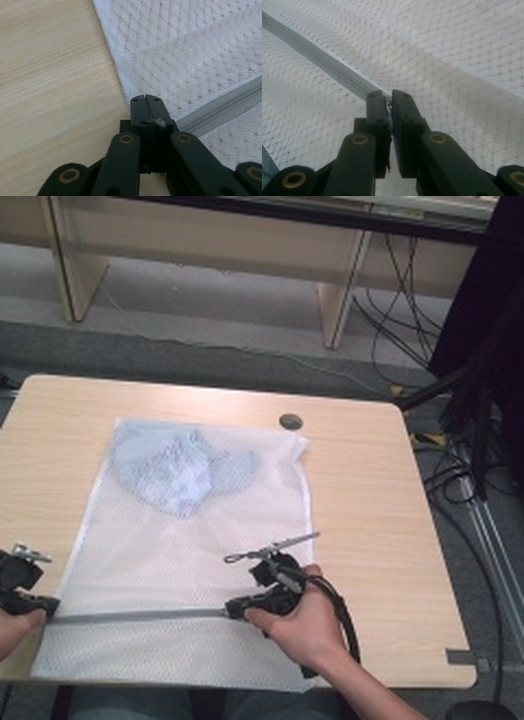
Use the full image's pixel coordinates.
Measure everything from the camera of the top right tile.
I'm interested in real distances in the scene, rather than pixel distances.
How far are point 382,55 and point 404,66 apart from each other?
0.021 meters

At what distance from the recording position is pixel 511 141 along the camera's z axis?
119 mm

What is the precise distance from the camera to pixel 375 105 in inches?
3.65

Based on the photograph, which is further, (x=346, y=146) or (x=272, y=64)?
(x=272, y=64)

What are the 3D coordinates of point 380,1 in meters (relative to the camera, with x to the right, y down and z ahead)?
(-0.012, -0.088, 0.180)

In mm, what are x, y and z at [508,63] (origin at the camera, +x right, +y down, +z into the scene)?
(74, -23, 139)

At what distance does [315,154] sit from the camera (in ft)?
0.516

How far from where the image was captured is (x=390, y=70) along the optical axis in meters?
0.166

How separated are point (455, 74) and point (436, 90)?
17 millimetres

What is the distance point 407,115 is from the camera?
8.3 centimetres

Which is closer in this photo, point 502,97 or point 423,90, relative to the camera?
point 502,97

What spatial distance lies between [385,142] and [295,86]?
13.0cm

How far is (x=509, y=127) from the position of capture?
0.397 ft

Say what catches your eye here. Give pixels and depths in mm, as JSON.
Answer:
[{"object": "zipper", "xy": [312, 55], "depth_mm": 182}]

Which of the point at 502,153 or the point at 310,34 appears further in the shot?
the point at 310,34

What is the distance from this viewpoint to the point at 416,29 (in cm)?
16.6

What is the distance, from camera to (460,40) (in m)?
0.158
